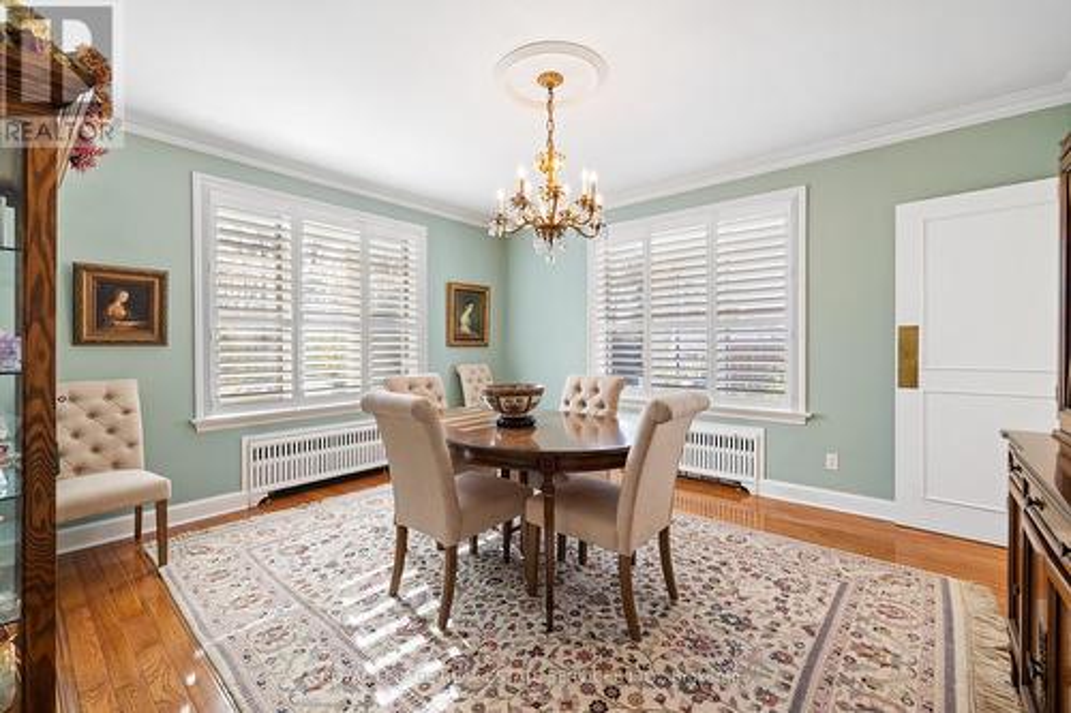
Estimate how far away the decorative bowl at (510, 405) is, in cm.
267.2
